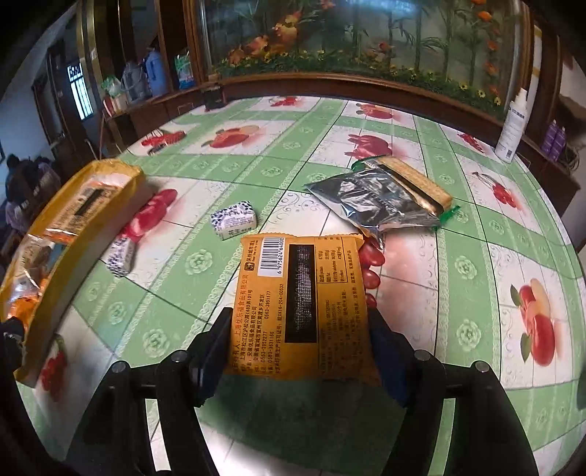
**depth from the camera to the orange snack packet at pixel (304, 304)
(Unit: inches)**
Roughly 4.3 inches from the viewpoint.

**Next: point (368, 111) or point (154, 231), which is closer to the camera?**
Point (154, 231) is closer.

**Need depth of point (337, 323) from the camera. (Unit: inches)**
It's roughly 4.1 inches from the lens.

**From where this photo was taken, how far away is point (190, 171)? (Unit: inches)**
It's roughly 9.6 inches from the lens.

